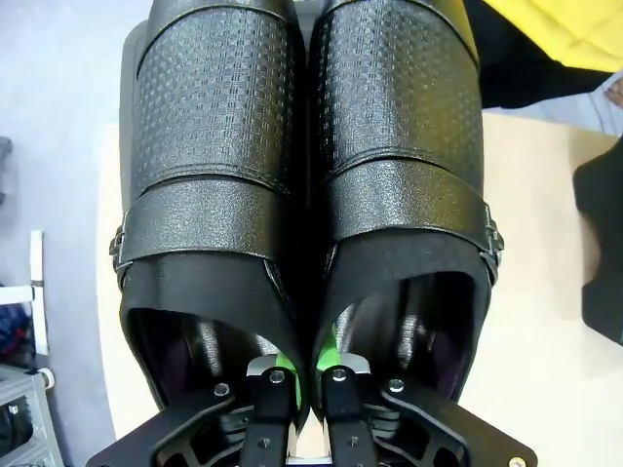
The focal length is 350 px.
Going straight from pixel (83, 72) to the held shoes at pixel (219, 145) covers 67.7 in.
In this photo, of pixel (571, 279) and the held shoes at pixel (219, 145), the more distant one is pixel (571, 279).
The direct distance between pixel (571, 279) and pixel (359, 190) works out to 12.6 in.
From where the picture was taken, pixel (244, 249) is about 3.9 in away.
Pixel (359, 190) appears at a camera distance of 4.3 in.
